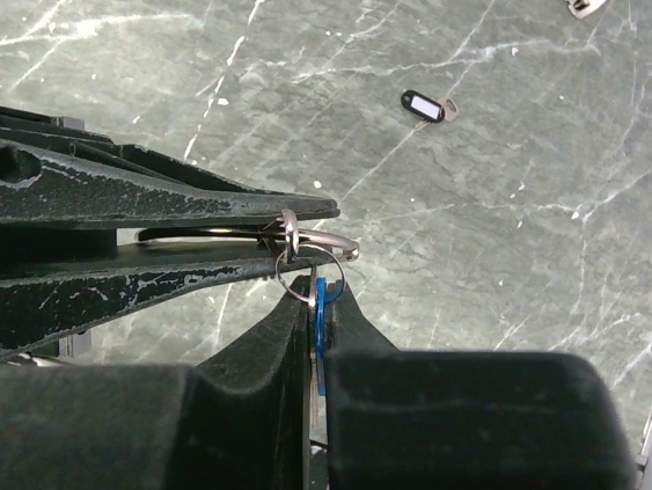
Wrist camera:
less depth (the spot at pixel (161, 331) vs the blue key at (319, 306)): blue key at (319, 306)
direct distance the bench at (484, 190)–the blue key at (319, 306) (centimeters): 39.8
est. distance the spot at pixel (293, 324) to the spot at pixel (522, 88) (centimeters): 47.6
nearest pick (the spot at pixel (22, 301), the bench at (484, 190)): spot at pixel (22, 301)
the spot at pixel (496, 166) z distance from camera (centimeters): 47.5
